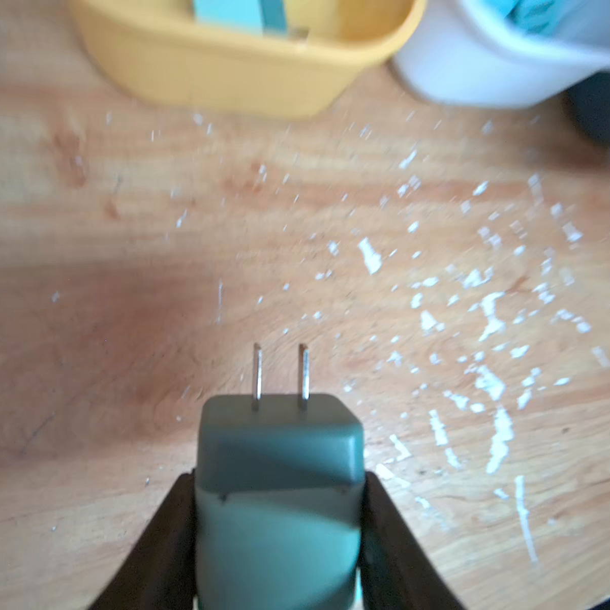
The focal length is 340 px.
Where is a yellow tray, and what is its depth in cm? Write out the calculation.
Position in the image: (181, 62)
Edge pixels: (94, 59), (385, 59)
Apparent size = 385 - 94 = 291 px
Real size ≈ 12.5 cm
Distance = focal length * real size / apparent size = 340 * 12.5 / 291 = 14.6 cm
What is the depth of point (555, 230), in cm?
25.4
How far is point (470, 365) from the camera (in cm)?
21.8
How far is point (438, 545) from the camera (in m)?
0.197
